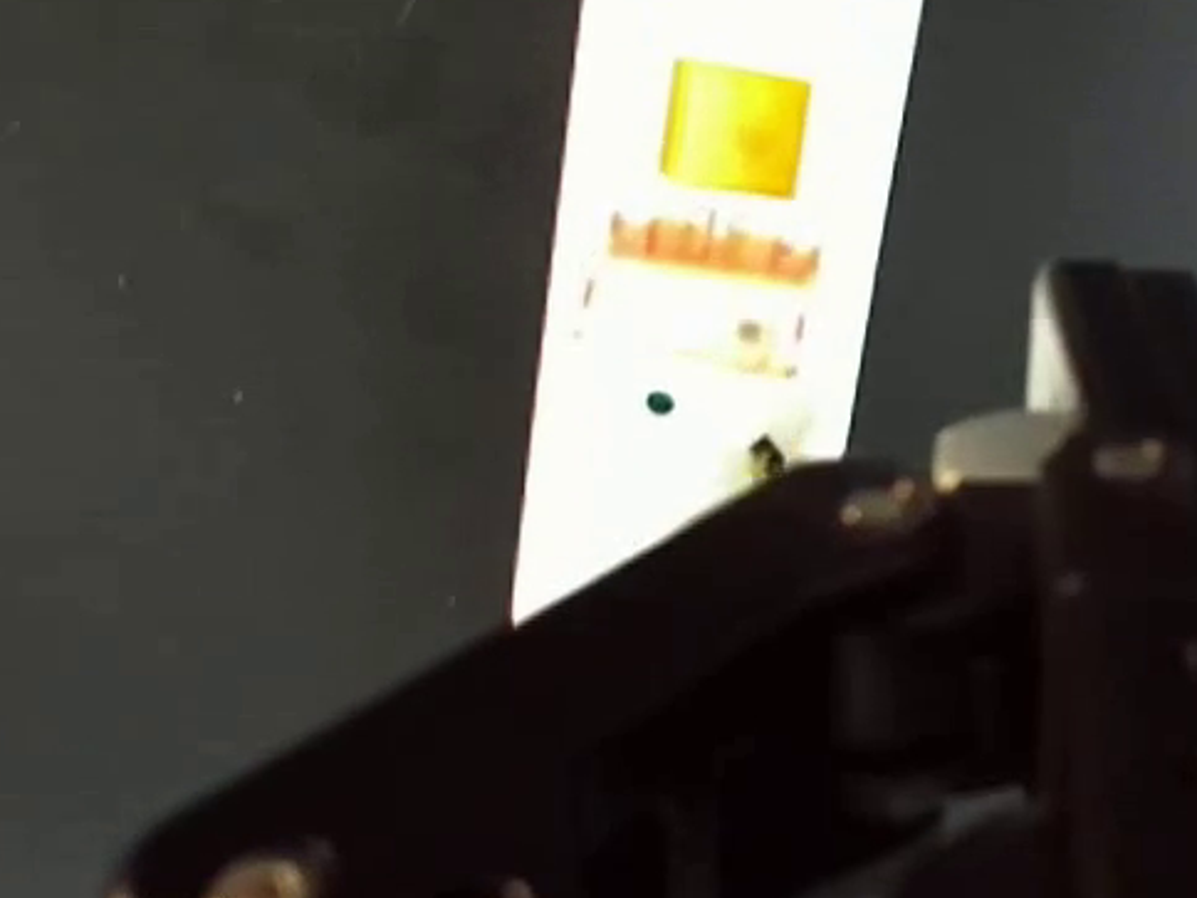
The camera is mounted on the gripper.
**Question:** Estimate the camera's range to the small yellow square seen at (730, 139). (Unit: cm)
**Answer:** 27.4 centimetres.

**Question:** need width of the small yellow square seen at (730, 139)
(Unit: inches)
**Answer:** 0.8 inches.

